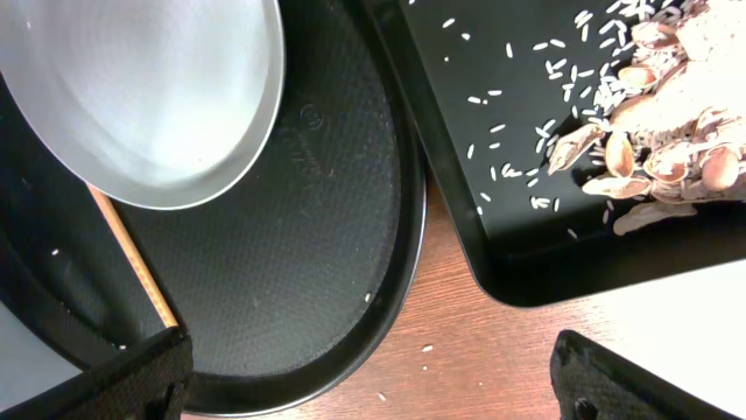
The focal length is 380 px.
**Question:** In this wrist-cam shot, is the black rectangular tray at pixel (490, 235) right of the fingers?
(A) Yes
(B) No
**Answer:** (A)

**Question:** Estimate how much forward motion is left before the fingertips draw level with the black rectangular tray at pixel (490, 235).
(A) 0.119 m
(B) 0.060 m
**Answer:** (A)

